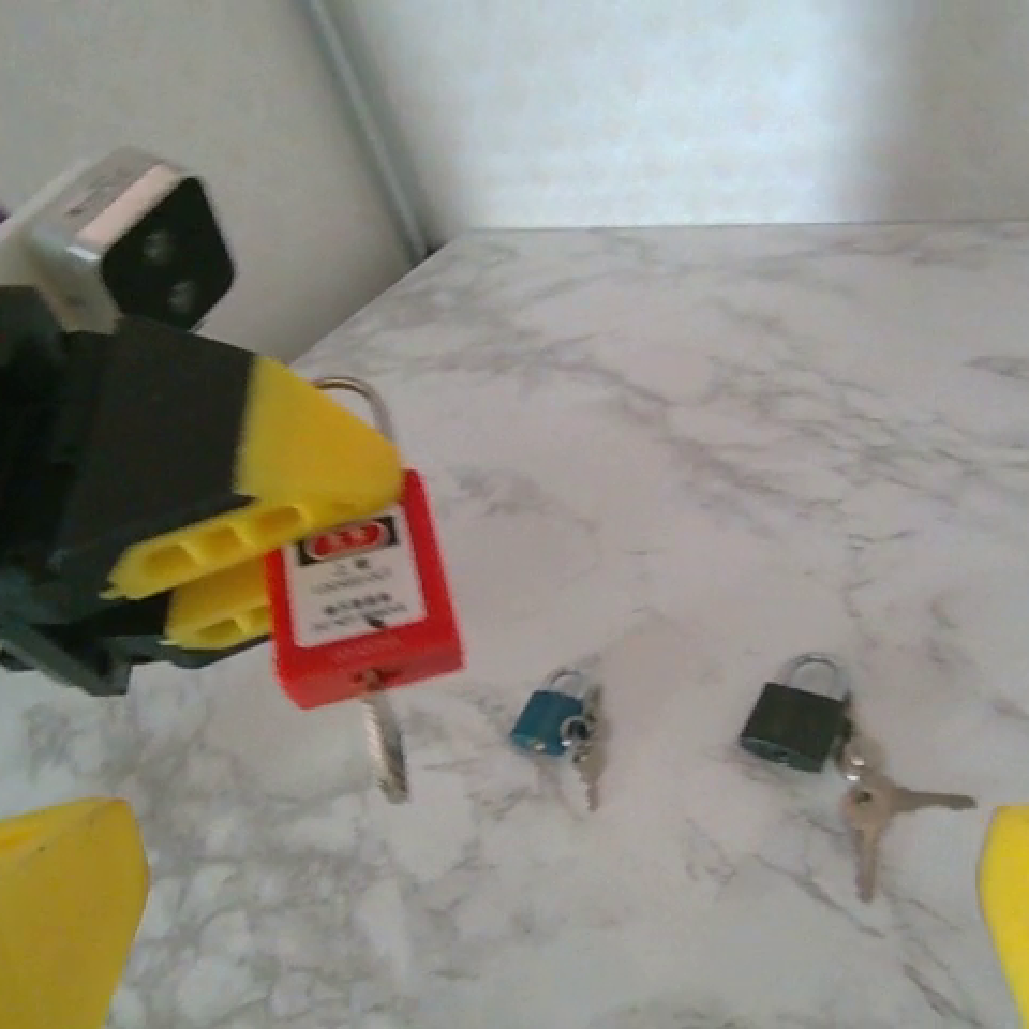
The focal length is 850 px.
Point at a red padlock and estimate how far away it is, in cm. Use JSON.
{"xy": [363, 612], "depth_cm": 17.9}
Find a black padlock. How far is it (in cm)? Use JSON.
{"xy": [796, 727], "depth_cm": 31.3}
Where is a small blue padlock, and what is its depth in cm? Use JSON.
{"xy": [539, 729], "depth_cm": 35.1}
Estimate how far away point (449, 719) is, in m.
0.386
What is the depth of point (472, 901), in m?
0.314
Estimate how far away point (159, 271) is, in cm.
22.2
